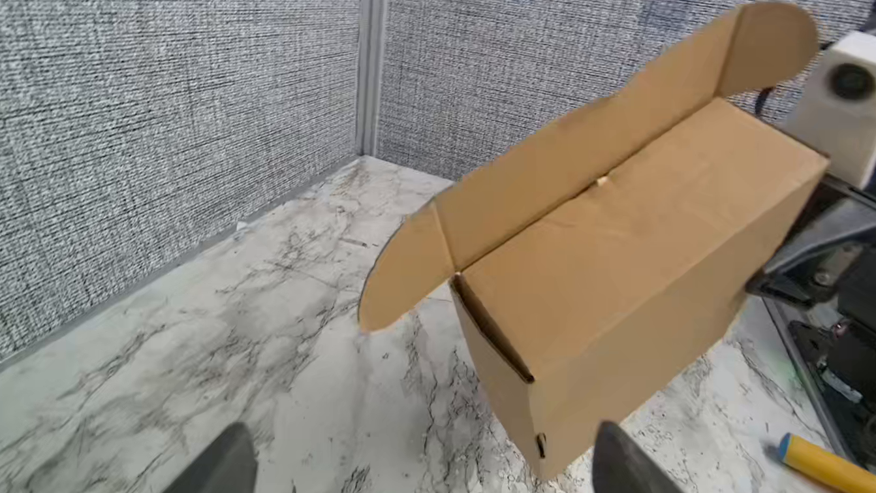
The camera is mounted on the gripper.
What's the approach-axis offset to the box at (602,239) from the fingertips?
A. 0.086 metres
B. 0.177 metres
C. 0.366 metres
A.
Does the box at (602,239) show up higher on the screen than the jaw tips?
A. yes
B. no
A.
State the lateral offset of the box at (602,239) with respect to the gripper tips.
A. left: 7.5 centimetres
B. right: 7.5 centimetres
B.
